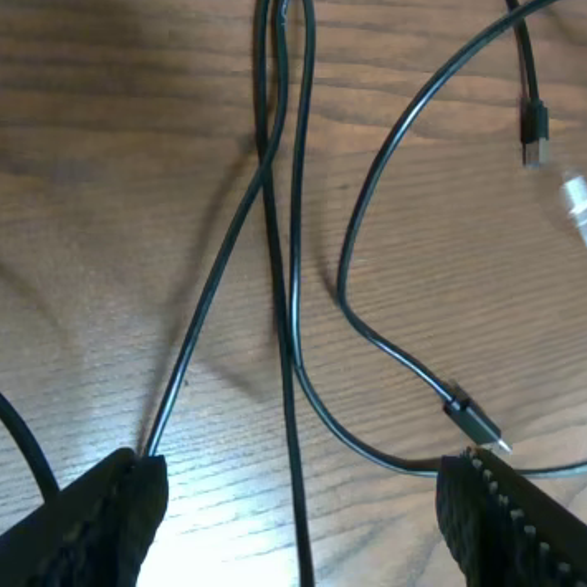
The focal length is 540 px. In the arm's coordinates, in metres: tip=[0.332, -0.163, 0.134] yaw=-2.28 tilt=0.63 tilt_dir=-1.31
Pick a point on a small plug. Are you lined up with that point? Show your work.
Small plug: at (534, 113)
Where the gripper would land if lowered straight down: (173, 386)
Error right in the picture: about 0.190 m
Error up in the picture: about 0.144 m
Picture right, in the arm's axes = (cos(yaw), sin(yaw)) = (cos(-2.28), sin(-2.28)) = (-0.651, -0.759)
Picture up, in the arm's axes = (-sin(yaw), cos(yaw)) = (0.759, -0.651)
Move = error right * picture right + error up * picture up = 0.190 * (-0.651, -0.759) + 0.144 * (0.759, -0.651) = (-0.014, -0.238) m
Goal = tip + move = (0.332, -0.163) + (-0.014, -0.238) = (0.318, -0.401) m
Length of the move = sqrt((-0.014)^2 + (-0.238)^2) = 0.238 m
Lined up (within 0.02 m)? 0.238 >= 0.02, so no
